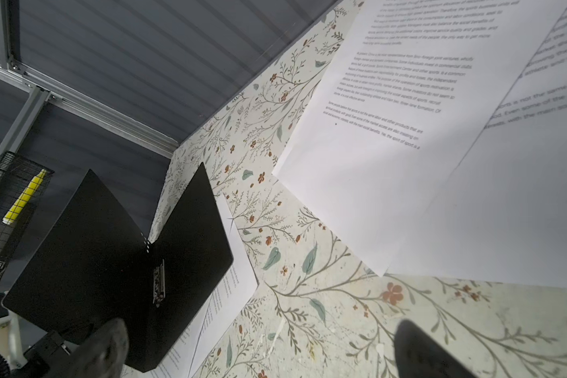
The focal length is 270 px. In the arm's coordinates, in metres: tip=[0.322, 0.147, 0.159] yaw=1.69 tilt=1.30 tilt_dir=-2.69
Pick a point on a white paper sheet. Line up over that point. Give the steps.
White paper sheet: pixel (410, 91)
Going straight down, the gripper lands at: (437, 366)
Gap right in the image ≈ 0.061 m (measured in the arm's xy plane; from this camera angle, the point appears left of the landing spot)
Gap up in the image ≈ 0.203 m
Image right, in the arm's axes = (cos(yaw), sin(yaw)) = (cos(1.69), sin(1.69)) = (-0.119, 0.993)
Image up, in the arm's axes = (-sin(yaw), cos(yaw)) = (-0.993, -0.119)
Move = gap right × image right + gap up × image up = 0.061 × (-0.119, 0.993) + 0.203 × (-0.993, -0.119) = (-0.209, 0.036) m
New position = tip + move = (0.322, 0.147) + (-0.209, 0.036) = (0.113, 0.183) m
Distance to move = √((-0.209)² + 0.036²) = 0.212 m
Lined up before the move (within 0.02 m)? 0.212 ≥ 0.02, so no
